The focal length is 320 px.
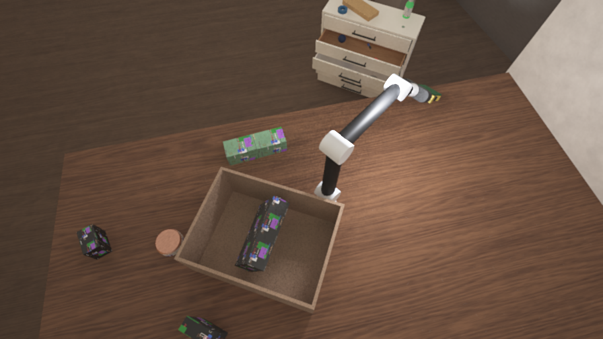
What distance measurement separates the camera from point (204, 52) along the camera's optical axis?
269.5cm

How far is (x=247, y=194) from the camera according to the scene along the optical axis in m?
1.117

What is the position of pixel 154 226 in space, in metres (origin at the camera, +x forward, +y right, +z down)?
(1.080, -0.502, 0.194)

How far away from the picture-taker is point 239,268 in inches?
39.83

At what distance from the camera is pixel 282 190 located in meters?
0.972

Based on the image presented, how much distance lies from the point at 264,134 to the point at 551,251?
3.414ft

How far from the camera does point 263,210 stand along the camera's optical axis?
0.988m

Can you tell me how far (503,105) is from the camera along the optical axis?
130.7 centimetres

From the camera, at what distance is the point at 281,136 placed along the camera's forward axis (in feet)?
3.829

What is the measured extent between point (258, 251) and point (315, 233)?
0.242 meters

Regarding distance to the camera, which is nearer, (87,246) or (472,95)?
(87,246)

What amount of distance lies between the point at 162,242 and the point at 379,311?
0.711 m

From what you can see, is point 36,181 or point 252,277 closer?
point 252,277

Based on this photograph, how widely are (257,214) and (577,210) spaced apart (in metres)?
1.101

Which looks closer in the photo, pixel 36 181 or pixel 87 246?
pixel 87 246

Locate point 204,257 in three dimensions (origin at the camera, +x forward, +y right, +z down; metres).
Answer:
(1.028, -0.316, 0.285)

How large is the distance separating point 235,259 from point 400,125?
2.633ft

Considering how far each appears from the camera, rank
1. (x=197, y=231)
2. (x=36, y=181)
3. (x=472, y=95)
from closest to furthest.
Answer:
(x=197, y=231)
(x=472, y=95)
(x=36, y=181)

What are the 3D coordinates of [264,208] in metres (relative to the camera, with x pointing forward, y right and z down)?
(0.993, -0.117, 0.124)

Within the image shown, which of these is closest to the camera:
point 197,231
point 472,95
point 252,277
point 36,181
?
point 197,231

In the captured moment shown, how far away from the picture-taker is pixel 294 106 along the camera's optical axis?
2.420 meters

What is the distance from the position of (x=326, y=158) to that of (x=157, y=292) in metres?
0.680

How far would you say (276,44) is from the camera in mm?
2730
